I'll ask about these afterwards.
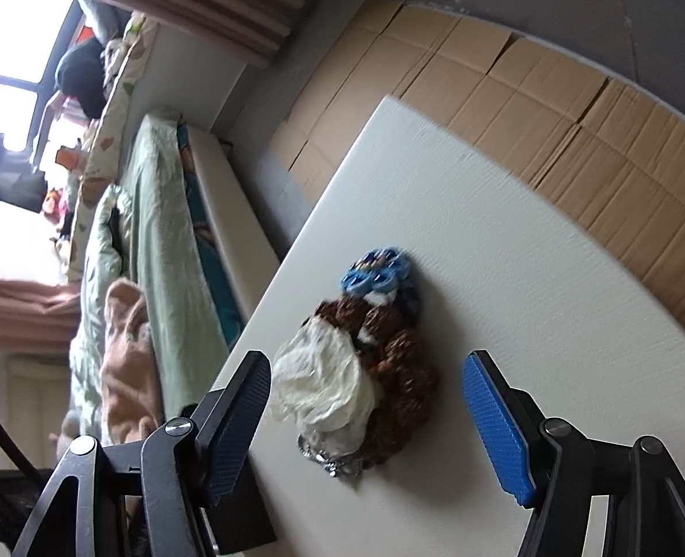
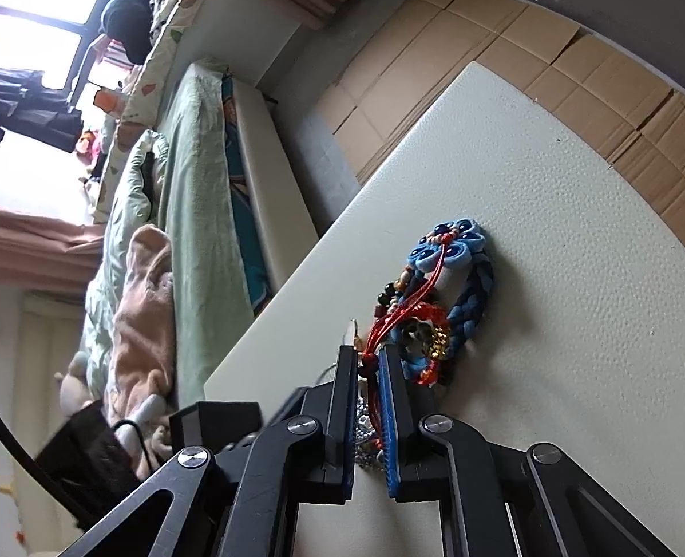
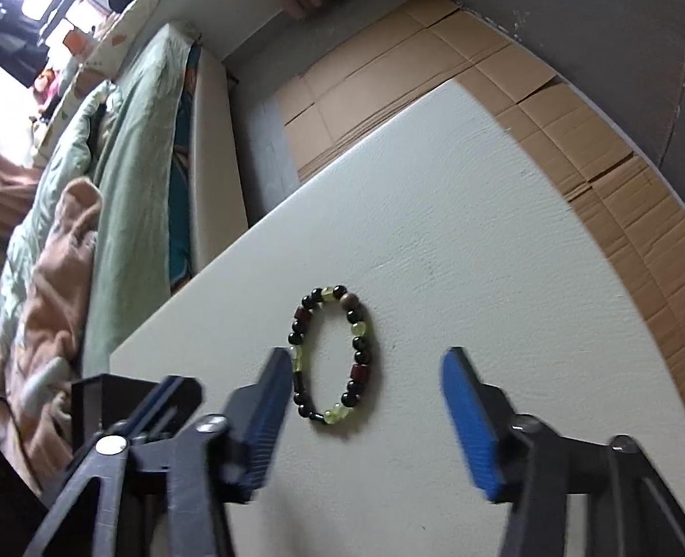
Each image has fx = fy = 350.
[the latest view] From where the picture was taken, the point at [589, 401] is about 107 mm away.
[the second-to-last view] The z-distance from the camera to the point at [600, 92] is 455 mm.
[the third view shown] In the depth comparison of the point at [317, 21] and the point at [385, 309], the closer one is the point at [385, 309].
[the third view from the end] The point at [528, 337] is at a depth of 139 mm.
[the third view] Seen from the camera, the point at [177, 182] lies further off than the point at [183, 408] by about 510 mm.
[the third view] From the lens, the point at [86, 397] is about 272 mm away.
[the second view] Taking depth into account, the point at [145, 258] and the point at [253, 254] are 227 mm apart.
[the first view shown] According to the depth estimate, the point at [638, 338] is 101 mm from the camera.
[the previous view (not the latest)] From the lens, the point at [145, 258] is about 636 mm away.
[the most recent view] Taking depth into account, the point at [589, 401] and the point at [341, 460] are 120 mm apart.
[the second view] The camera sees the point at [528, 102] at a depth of 147 mm.
